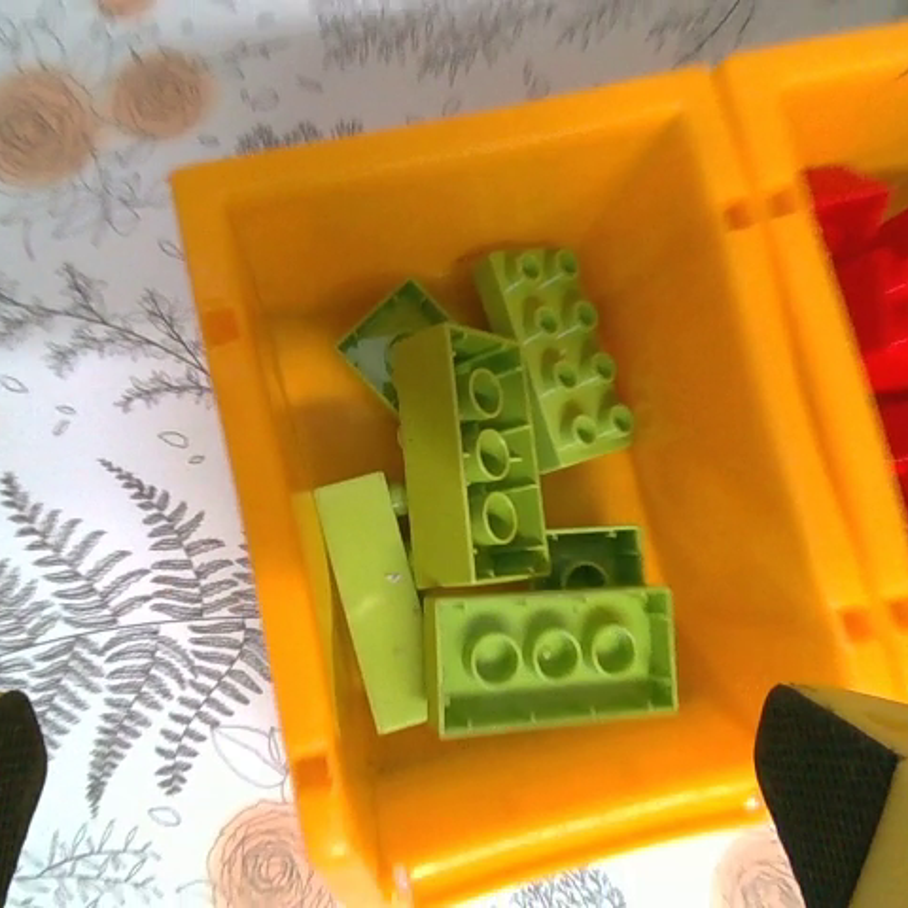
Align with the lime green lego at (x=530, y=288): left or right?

Right, no doubt.

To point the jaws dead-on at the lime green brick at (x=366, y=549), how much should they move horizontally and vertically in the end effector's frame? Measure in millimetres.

The gripper should go 6 mm left and 33 mm down.

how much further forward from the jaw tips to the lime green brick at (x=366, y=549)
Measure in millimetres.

Around 91 mm forward.

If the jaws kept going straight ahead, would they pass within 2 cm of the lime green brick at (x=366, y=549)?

No.

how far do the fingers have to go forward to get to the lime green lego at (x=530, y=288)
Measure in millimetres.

It's 139 mm.

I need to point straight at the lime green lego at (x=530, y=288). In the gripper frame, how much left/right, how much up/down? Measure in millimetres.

In the gripper frame, pointing the fingers straight at the lime green lego at (x=530, y=288) calls for a shift of 40 mm right and 23 mm up.

